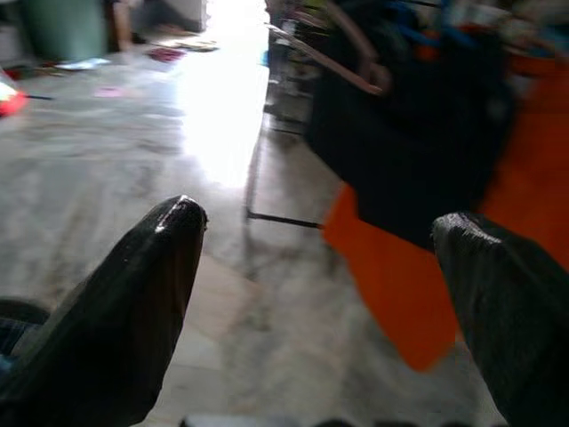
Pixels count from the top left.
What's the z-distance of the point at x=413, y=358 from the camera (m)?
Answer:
0.803
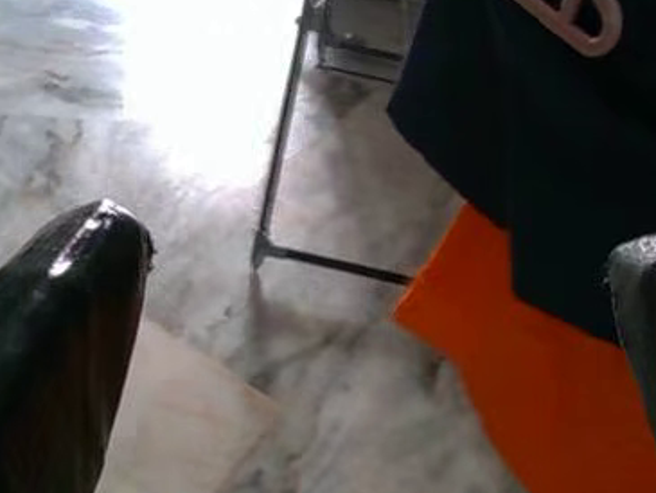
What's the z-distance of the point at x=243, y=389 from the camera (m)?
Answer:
0.973
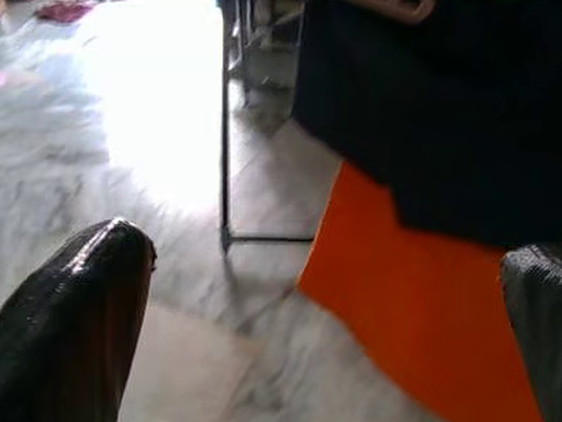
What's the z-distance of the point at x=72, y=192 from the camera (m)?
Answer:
1.340
